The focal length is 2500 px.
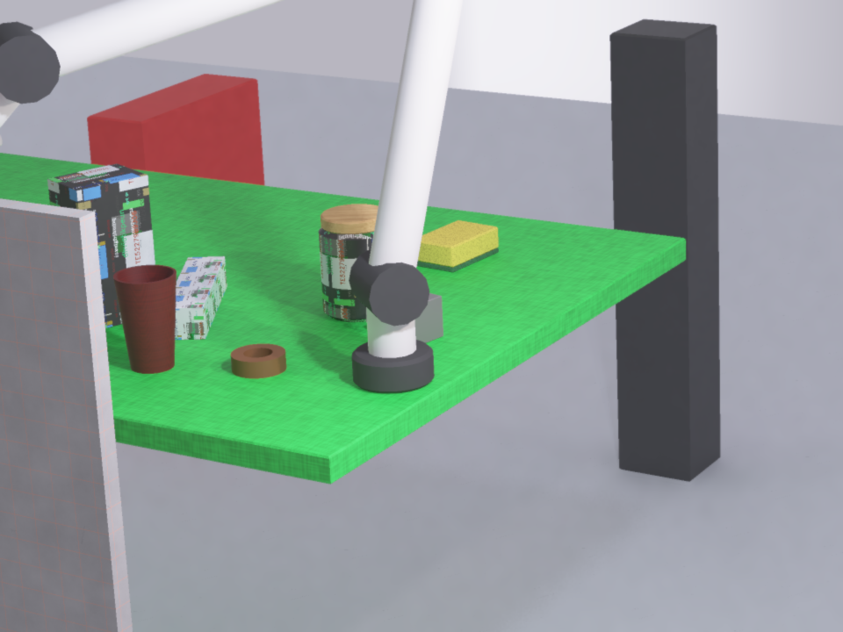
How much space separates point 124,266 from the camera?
2.855 meters

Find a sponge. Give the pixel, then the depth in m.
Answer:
(457, 246), 2.999 m

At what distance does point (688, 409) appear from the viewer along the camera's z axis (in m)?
4.670

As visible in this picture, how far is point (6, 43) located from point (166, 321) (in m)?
0.451

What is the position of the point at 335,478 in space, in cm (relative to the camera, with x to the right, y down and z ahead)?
(-8.5, 16.1, 246.6)

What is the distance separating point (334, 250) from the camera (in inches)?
110.80

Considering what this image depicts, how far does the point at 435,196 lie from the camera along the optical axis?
6678 millimetres

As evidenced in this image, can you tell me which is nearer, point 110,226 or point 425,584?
point 110,226

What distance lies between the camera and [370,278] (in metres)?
2.583

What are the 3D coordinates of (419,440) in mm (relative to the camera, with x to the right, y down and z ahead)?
(-4, 248, 4988)

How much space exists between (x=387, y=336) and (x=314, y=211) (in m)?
0.697

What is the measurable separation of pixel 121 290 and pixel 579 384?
2.660 m

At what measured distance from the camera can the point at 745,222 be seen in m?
6.315

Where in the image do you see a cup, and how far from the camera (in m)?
(148, 316), 2.679 m

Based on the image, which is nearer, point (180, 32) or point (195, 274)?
point (180, 32)

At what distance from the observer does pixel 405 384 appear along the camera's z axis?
2.607 metres

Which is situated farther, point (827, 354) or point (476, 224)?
point (827, 354)

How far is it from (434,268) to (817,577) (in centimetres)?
152.6

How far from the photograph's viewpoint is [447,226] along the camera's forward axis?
307.0 centimetres
